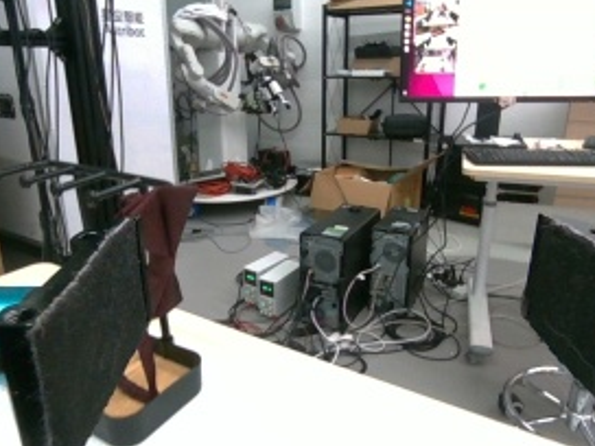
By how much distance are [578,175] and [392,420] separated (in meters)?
1.056

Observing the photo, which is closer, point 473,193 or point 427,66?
point 427,66

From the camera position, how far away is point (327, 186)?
9.269 ft

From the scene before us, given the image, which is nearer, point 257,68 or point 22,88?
point 22,88

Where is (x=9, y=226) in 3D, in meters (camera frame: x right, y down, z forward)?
(-1.467, 0.018, 2.378)

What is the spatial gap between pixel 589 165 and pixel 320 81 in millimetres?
2383

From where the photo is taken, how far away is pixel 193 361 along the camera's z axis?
0.426 metres

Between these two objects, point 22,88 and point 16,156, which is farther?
point 16,156

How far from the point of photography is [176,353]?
1.439 feet

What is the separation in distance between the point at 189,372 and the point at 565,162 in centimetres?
122.6

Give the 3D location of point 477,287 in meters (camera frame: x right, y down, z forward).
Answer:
(0.673, 0.242, 1.789)

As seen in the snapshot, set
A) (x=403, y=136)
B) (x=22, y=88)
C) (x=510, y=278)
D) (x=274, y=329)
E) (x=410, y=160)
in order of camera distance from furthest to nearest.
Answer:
1. (x=410, y=160)
2. (x=403, y=136)
3. (x=510, y=278)
4. (x=274, y=329)
5. (x=22, y=88)

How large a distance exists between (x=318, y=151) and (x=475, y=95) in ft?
6.610

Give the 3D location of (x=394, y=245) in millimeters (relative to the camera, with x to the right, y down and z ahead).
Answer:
(351, 84, 1732)

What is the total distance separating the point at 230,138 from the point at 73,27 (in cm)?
197.0

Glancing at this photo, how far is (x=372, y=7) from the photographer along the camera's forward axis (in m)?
2.836

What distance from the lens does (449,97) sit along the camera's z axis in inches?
63.37

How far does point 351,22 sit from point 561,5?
2.011m

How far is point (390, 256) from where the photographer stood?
5.742 ft

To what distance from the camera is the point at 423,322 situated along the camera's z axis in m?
1.753

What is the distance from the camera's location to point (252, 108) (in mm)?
3063

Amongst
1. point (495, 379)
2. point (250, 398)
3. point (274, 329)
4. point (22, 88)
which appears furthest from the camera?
point (274, 329)

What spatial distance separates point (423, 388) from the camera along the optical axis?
1438 millimetres
